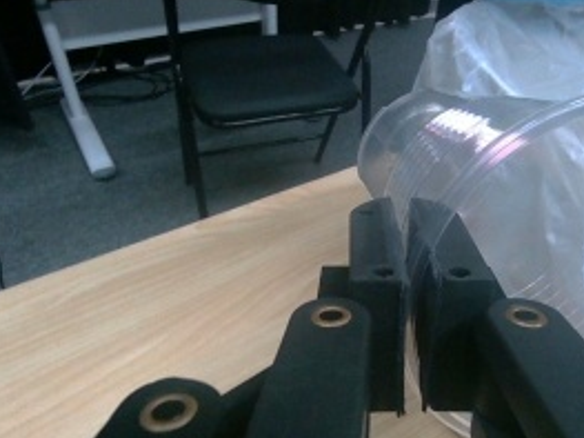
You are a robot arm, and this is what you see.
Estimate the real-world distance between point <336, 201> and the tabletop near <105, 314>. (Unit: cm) 24.6
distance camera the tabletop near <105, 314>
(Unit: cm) 41.1
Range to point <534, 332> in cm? 6.5
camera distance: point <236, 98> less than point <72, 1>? Yes
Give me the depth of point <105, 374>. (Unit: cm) 37.1
